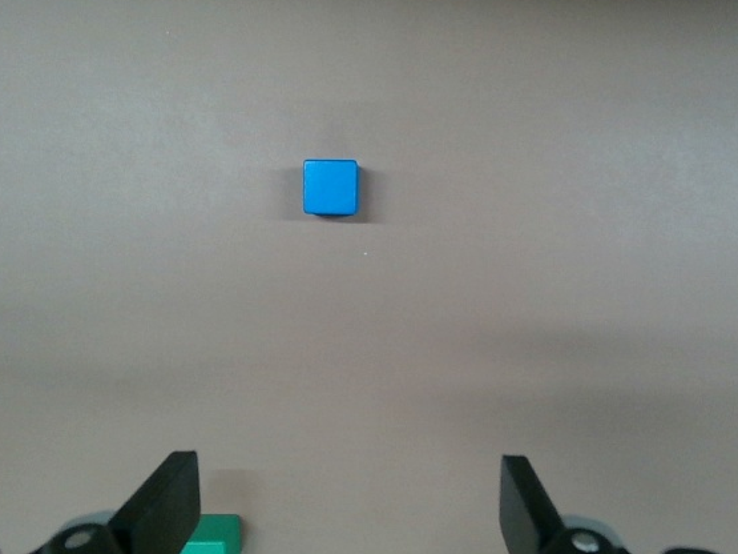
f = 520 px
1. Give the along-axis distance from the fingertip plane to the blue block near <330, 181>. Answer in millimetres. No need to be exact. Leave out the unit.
327
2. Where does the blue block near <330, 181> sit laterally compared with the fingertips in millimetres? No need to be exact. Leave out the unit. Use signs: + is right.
-40
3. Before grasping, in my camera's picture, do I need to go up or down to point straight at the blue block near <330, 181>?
up
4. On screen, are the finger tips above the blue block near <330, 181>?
no
